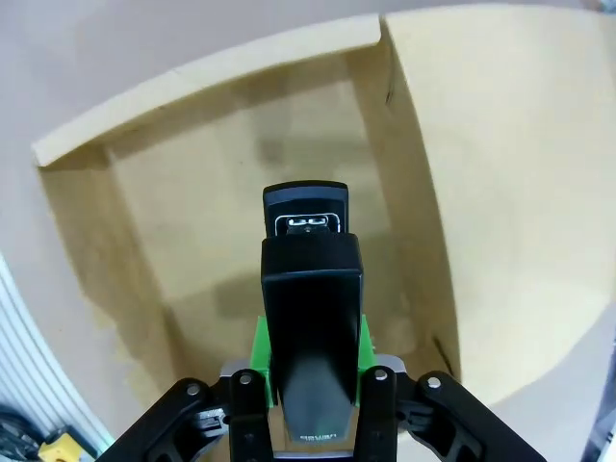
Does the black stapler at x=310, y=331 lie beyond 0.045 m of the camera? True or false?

True

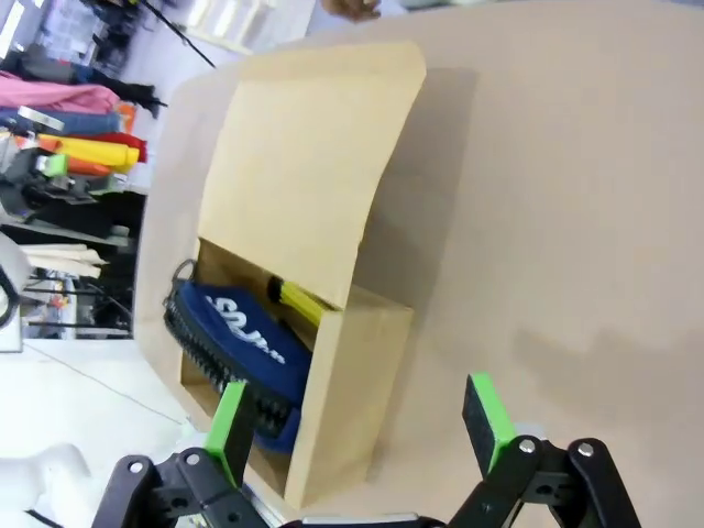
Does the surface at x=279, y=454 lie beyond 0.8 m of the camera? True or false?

False

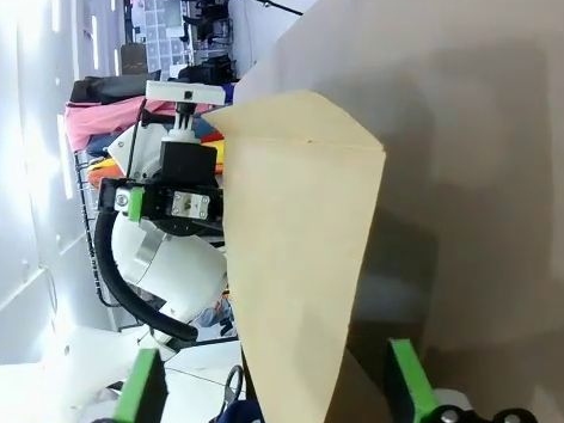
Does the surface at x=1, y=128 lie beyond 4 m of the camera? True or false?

False

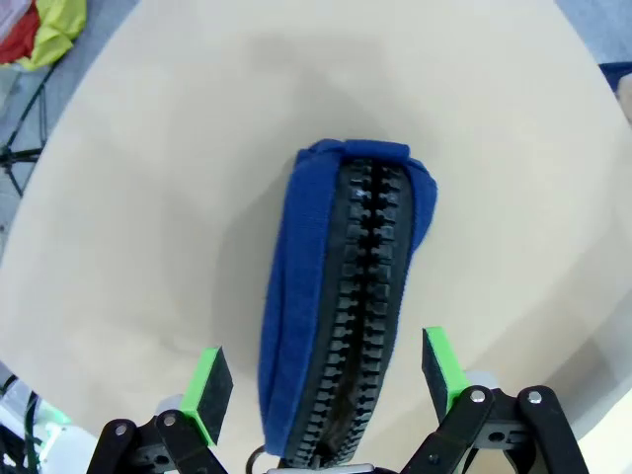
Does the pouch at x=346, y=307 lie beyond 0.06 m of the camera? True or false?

True

